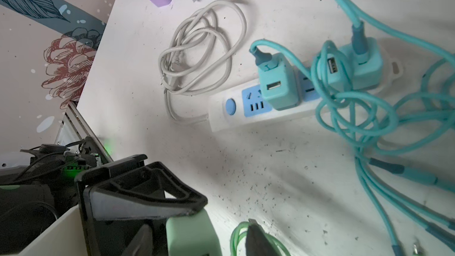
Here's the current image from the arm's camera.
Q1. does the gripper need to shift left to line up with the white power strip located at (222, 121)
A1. No

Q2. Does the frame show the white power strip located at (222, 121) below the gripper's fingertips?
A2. No

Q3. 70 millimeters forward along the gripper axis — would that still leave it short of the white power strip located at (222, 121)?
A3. Yes

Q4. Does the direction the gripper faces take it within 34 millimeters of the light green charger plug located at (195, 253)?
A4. Yes

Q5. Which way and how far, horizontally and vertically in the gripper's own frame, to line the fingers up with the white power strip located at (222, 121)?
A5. Right 34 millimeters, down 32 millimeters

